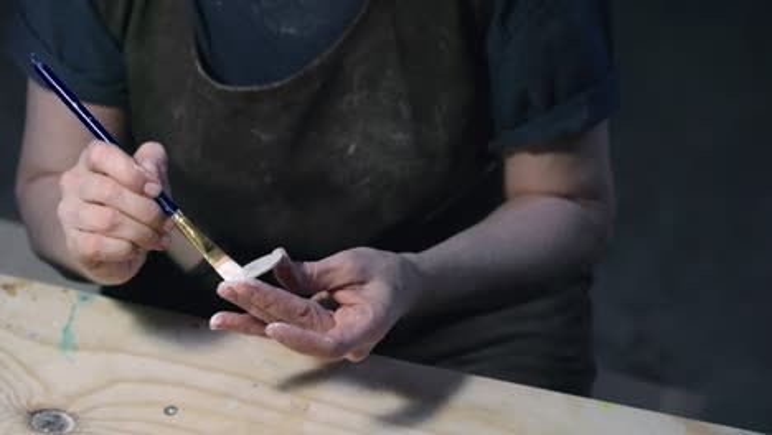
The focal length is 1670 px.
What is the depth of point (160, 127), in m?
1.451
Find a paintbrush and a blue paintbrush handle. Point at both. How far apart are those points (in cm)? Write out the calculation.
Paintbrush: at (162, 198), depth: about 119.6 cm
Blue paintbrush handle: at (88, 119), depth: about 120.9 cm
Difference across the image: about 8.0 cm
Depth difference = 120.9 - 119.6 = 1.3 cm
Straight-line distance = sqrt(difference across the image^2 + depth difference^2) = sqrt(8.0^2 + 1.3^2) = 8.1 cm
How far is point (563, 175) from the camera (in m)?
1.458
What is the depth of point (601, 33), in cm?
142.2
